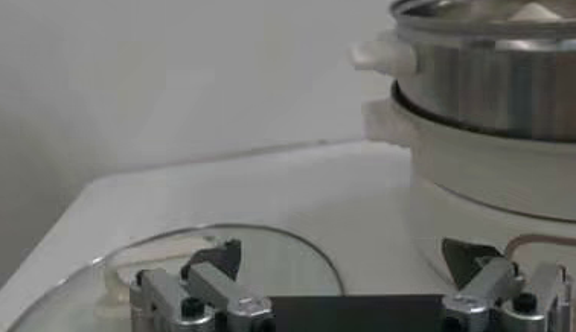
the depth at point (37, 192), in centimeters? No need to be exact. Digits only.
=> 78
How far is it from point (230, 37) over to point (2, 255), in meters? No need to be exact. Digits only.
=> 0.50
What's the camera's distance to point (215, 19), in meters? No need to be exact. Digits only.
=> 0.68
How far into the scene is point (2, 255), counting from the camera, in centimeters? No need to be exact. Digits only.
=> 81
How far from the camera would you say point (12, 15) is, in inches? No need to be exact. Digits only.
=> 26
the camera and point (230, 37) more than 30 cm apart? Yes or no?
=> Yes
